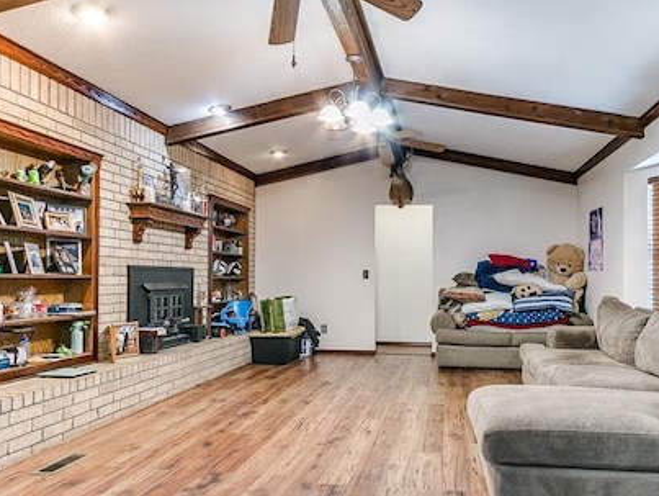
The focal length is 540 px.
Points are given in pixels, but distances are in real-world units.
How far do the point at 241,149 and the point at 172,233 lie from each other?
56.7 inches

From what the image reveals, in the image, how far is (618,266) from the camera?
5.05 m

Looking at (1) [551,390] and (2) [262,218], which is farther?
(2) [262,218]

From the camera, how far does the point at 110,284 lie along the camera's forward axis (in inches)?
180

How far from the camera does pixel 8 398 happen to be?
3174mm

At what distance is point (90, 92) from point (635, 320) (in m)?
4.42

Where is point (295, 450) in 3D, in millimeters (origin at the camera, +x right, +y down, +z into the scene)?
(-198, 1227, 3229)

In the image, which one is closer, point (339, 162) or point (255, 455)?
point (255, 455)

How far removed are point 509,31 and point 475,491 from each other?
2715 millimetres

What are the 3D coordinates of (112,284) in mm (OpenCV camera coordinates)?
(-1748, 303, 4588)

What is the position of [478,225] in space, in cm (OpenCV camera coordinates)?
(201, -30, 707)

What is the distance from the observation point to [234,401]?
4.54m

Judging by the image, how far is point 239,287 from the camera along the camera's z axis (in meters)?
7.29

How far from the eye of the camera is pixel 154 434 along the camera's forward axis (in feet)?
12.0

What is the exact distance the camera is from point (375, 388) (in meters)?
5.00

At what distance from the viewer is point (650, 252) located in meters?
4.63

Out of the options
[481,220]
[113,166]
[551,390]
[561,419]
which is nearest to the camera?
[561,419]

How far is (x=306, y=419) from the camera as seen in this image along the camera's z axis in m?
3.92

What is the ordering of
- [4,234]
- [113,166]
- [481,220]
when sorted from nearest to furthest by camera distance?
[4,234] < [113,166] < [481,220]

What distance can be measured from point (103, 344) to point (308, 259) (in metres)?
3.41

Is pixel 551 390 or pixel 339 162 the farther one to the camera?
pixel 339 162

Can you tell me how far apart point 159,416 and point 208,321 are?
210 cm

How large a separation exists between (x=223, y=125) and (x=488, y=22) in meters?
2.86
